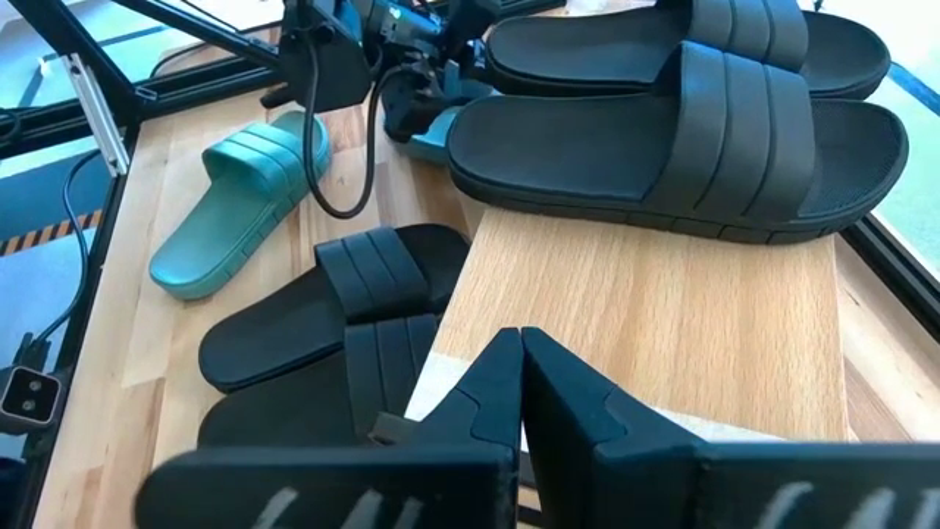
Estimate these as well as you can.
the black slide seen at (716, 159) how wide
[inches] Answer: Probably around 3.9 inches.
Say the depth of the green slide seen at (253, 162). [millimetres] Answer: The depth is 508 millimetres.
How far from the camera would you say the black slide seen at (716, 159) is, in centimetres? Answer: The camera is 22.8 centimetres from the black slide seen at (716, 159).
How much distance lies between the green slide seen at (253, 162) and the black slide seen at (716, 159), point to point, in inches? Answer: That's roughly 18.0 inches.
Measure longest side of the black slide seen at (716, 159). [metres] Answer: Roughly 0.241 metres.
